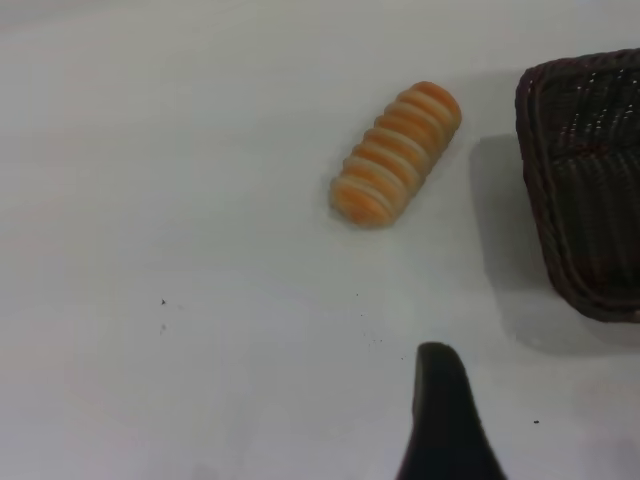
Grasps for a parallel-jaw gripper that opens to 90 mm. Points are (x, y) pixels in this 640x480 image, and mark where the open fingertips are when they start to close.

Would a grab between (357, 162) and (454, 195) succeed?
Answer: No

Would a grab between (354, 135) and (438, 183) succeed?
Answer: Yes

